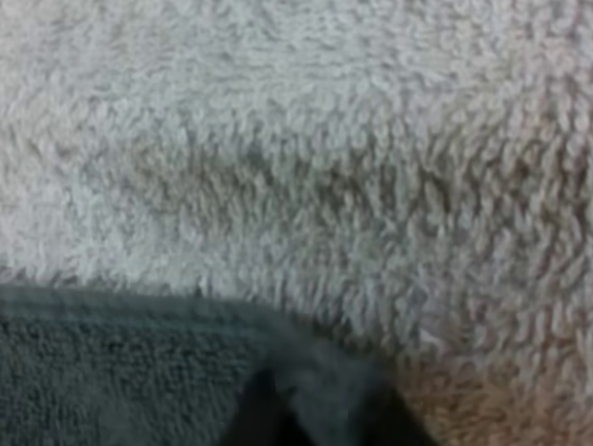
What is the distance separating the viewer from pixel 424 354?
0.108 m

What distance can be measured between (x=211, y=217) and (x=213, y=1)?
3.4 cm

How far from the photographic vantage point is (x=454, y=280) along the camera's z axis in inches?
3.99

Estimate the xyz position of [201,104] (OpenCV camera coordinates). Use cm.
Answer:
(-1.5, -1.8, 10.6)

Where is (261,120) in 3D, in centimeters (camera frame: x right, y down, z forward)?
(-0.5, -1.5, 10.3)

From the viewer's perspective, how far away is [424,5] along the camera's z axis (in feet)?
0.288

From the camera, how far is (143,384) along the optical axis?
0.419ft

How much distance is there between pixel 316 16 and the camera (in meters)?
0.093

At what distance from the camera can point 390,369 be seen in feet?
0.365

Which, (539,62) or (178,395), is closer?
(539,62)

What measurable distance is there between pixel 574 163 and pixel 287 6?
4.3 centimetres

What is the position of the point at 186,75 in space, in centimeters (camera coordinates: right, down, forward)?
(-1.7, -2.2, 10.5)

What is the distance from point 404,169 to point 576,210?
2.3 centimetres

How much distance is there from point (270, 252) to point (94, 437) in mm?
57

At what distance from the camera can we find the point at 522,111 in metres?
0.089

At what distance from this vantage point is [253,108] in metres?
0.103

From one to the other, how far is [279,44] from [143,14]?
0.074 ft

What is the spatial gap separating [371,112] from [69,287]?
70 mm

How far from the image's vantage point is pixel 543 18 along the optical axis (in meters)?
0.084

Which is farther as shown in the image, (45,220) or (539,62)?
(45,220)

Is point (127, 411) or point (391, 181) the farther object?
point (127, 411)
